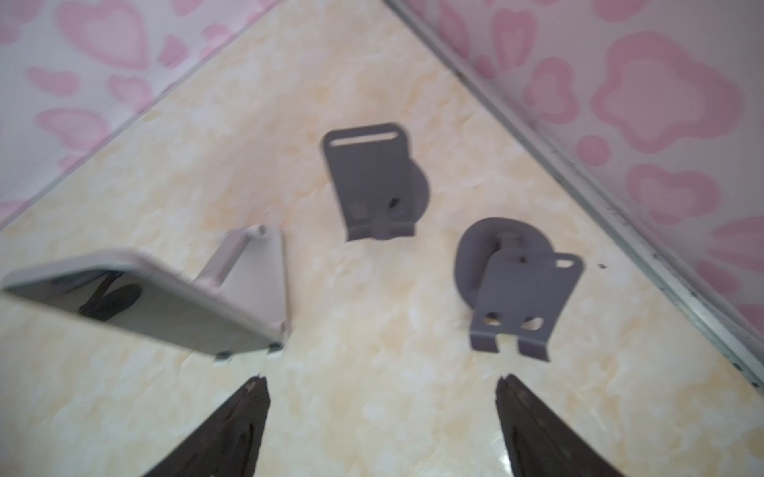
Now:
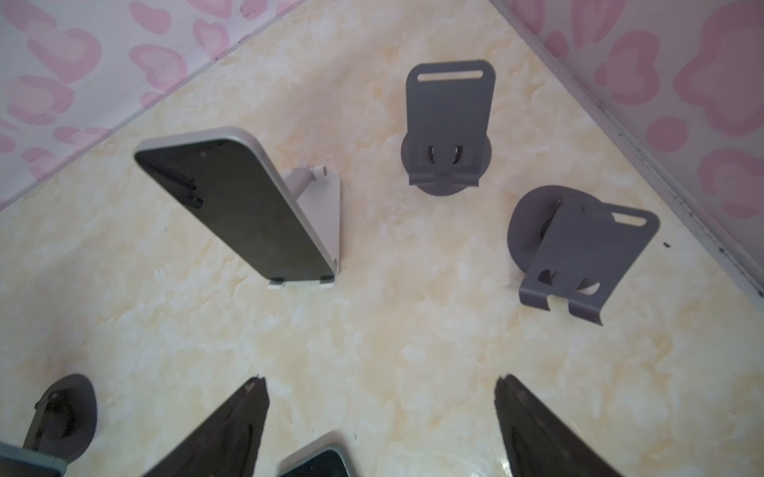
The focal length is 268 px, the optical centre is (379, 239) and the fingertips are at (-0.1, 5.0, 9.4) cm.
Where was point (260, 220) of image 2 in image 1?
[181, 316]
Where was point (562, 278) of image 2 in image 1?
[507, 318]
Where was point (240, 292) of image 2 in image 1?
[187, 369]
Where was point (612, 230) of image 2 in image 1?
[544, 272]
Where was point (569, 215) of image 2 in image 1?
[503, 263]
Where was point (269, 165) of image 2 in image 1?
[166, 276]
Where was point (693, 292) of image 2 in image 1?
[630, 310]
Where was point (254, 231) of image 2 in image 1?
[176, 326]
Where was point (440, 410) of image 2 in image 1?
[406, 467]
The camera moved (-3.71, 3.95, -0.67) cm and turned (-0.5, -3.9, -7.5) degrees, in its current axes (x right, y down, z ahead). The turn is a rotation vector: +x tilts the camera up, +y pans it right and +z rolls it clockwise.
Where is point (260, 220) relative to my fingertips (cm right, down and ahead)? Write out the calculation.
Same point in image 1: (181, 316)
Lens distortion: small, but non-square pixels can throw off triangulation
Depth by eye ≈ 17.7 cm
Right of the camera = (x - centre x) · depth / focal length = (260 - 379) · 17.7 / 268 = -7.9 cm
Down from the camera = (y - centre y) · depth / focal length = (220 - 239) · 17.7 / 268 = -1.3 cm
From the fingertips = (right, down, depth) - fingertips = (-7.9, -1.3, 17.7) - (-0.1, 5.0, 9.4) = (-7.8, -6.3, 8.3) cm
Would the fingertips close on that exact spot? no
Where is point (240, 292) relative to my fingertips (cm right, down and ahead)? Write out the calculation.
Same point in image 1: (187, 369)
Lens distortion: small, but non-square pixels can throw off triangulation
Depth by eye ≈ 27.9 cm
Right of the camera ≈ -14.5 cm
Down from the camera ≈ 5.2 cm
From the fingertips = (right, down, depth) - fingertips = (-14.5, 5.2, 27.9) - (-0.1, 5.0, 9.4) = (-14.4, 0.2, 18.5) cm
Would the fingertips close on that exact spot? no
